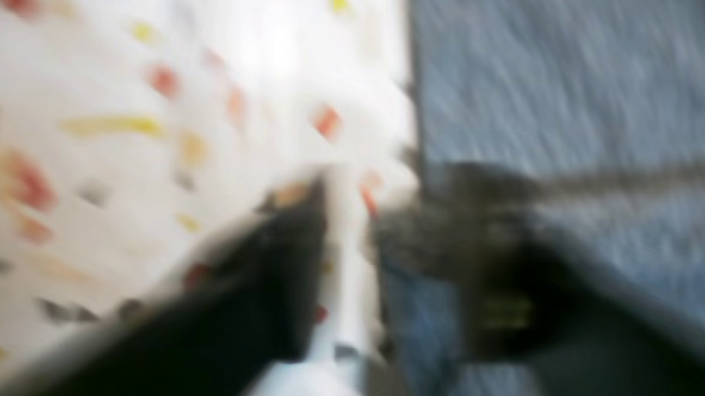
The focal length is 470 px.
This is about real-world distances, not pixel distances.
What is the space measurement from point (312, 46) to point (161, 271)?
0.082 m

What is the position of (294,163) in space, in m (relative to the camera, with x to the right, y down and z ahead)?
(-0.017, -0.010, 0.142)

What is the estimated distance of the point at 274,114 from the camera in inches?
5.59

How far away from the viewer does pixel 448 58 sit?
5.27 inches

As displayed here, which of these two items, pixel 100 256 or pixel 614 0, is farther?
pixel 100 256

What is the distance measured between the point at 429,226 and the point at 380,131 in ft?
0.105

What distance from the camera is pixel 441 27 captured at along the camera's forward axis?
0.439 feet

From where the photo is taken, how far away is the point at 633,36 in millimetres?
125

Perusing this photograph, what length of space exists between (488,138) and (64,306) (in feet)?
0.462

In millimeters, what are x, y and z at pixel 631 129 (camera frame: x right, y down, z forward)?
(75, -18, 119)

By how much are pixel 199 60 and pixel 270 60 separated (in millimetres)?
21

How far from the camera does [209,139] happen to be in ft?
0.477

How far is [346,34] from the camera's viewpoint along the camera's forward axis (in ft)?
0.452

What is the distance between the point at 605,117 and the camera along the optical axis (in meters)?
0.120

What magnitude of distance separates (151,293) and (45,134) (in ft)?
0.191

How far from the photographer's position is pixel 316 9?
5.46 inches

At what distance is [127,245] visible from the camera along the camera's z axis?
151 mm

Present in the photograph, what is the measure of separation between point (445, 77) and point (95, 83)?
105 millimetres

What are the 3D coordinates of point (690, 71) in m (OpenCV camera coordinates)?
(0.094, -0.035, 0.122)

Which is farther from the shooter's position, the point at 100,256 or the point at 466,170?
the point at 100,256
